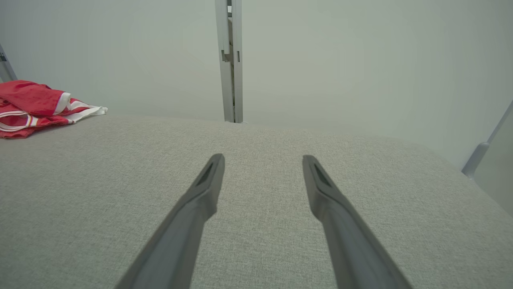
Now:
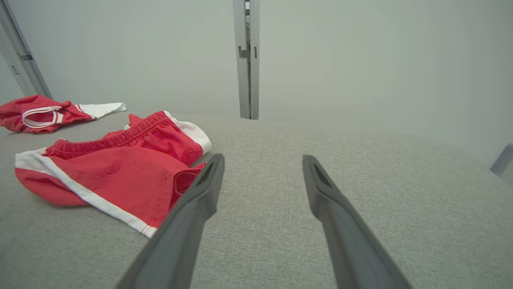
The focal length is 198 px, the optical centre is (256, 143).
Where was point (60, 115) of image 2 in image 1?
[34, 119]
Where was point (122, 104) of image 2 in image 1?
[100, 108]
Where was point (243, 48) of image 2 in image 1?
[226, 52]
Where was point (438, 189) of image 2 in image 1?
[407, 188]
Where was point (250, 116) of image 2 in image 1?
[234, 120]
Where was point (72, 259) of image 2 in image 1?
[45, 266]
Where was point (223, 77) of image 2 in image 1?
[206, 80]
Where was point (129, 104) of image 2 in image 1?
[110, 107]
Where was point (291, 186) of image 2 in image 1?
[268, 188]
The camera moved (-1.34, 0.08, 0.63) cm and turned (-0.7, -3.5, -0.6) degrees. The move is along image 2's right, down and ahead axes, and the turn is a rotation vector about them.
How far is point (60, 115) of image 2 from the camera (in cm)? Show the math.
In image 1: (34, 119)
Lens distortion: too large to triangulate
Estimated depth ≈ 43.3 cm
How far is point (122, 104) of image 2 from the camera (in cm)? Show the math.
In image 1: (100, 108)
Lens distortion: small
With the camera's turn undone = (100, 108) rotated by (0.7, 3.5, 0.6) degrees = (119, 106)
Parallax in x = 119 − 122 = -3 px, too small to triangulate
Estimated depth ≈ 54.7 cm
